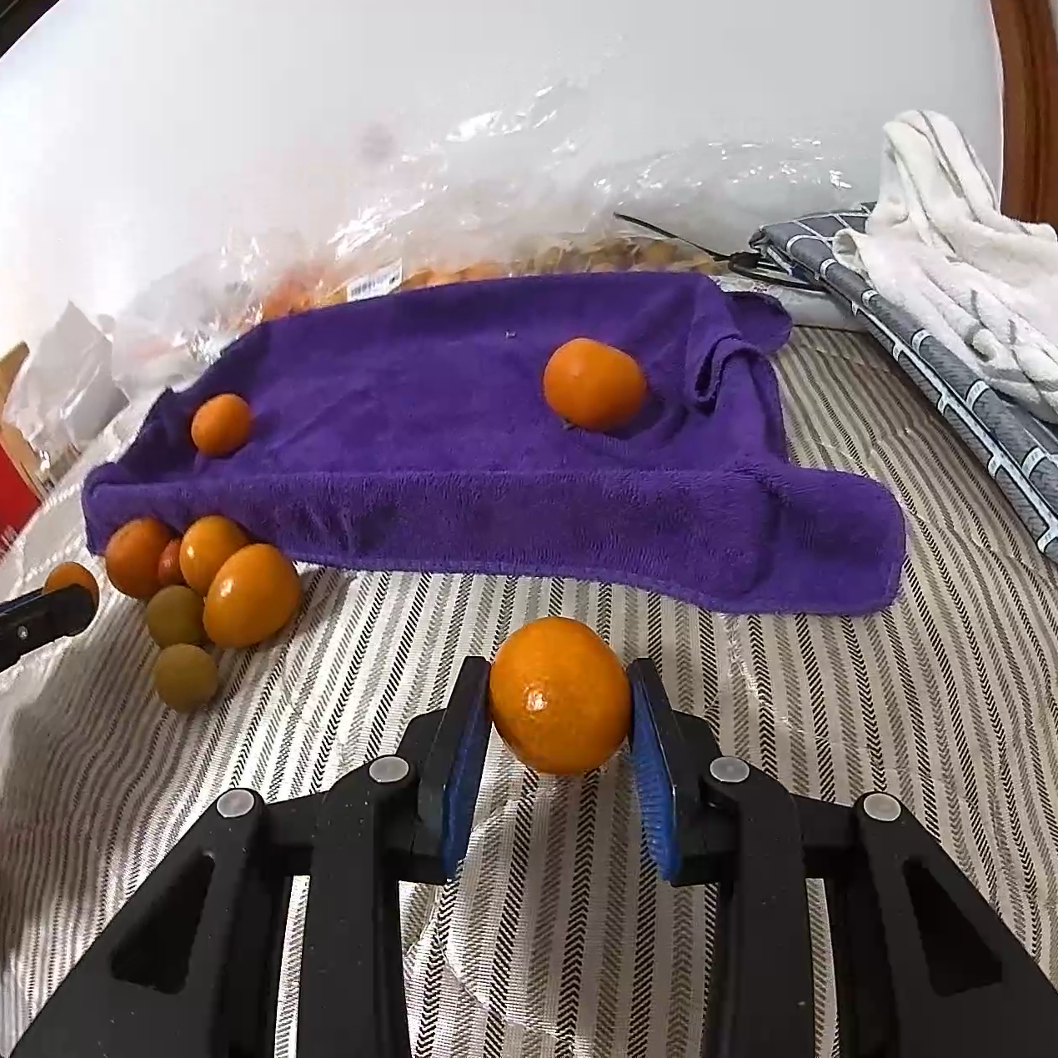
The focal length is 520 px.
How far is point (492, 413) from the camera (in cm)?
24.0
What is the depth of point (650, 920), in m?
0.094
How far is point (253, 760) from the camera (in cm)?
13.2
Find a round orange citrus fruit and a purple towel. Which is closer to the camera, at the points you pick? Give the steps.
Round orange citrus fruit: at (559, 694), depth ≈ 10.0 cm
Purple towel: at (407, 442), depth ≈ 23.3 cm
Depths: 10.0 < 23.3
Answer: round orange citrus fruit
